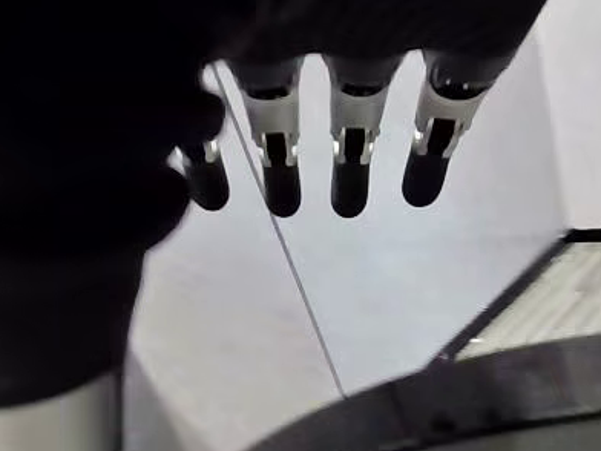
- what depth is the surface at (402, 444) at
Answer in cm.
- 6.1 centimetres
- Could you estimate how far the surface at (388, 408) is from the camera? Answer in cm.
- 6.8 centimetres
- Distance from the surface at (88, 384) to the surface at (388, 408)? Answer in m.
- 0.045 metres
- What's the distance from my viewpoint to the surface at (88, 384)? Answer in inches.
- 2.8 inches
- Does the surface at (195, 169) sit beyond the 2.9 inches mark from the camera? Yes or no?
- yes
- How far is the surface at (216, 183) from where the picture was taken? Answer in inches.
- 7.4 inches
